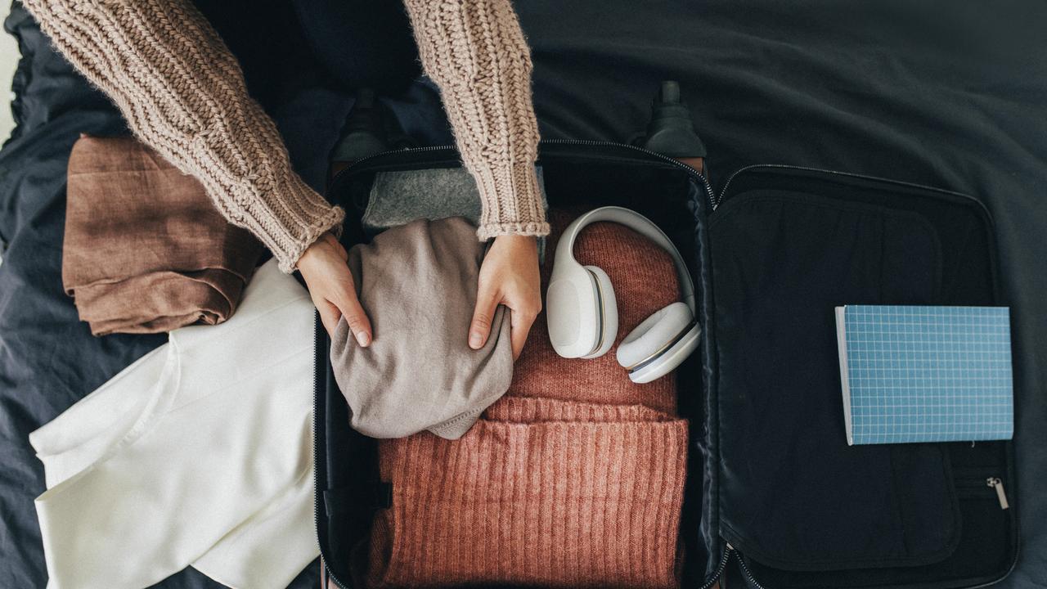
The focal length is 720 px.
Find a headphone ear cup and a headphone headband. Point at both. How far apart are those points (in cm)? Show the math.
Headphone ear cup: pixel (604, 312), depth ~ 77.1 cm
Headphone headband: pixel (634, 226), depth ~ 88.1 cm
Gap across the image ~ 11.5 cm
Depth gap = 88.1 - 77.1 = 11.0 cm
Straight-line distance = sqrt(gap across the image**2 + depth gap**2) = sqrt(11.5**2 + 11.0**2) = 15.9 cm
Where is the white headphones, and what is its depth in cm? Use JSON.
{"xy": [598, 305], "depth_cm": 76.6}
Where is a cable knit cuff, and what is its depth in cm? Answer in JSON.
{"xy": [295, 222], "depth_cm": 71.8}
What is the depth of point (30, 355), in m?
0.945
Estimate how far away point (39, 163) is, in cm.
101.7
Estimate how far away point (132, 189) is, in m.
0.920
